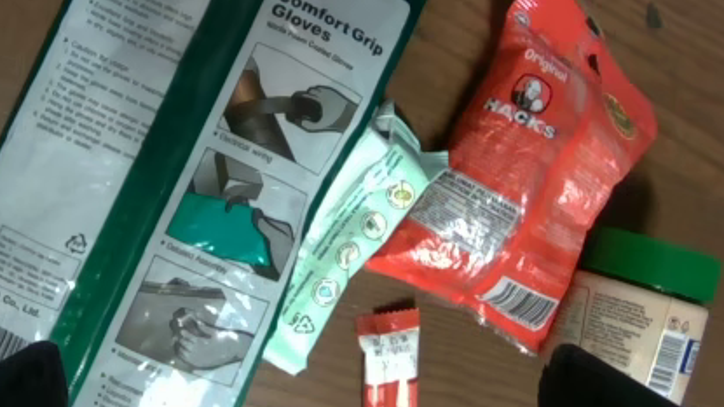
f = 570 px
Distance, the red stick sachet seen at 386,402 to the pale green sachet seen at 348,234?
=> 99 mm.
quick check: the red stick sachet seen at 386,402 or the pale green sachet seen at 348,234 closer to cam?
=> The pale green sachet.
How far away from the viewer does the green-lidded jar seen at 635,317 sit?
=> 283 mm.
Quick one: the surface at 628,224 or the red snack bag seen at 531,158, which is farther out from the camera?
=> The surface at 628,224.
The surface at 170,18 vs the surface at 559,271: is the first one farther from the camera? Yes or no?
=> No.
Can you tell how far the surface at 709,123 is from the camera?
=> 369 mm.
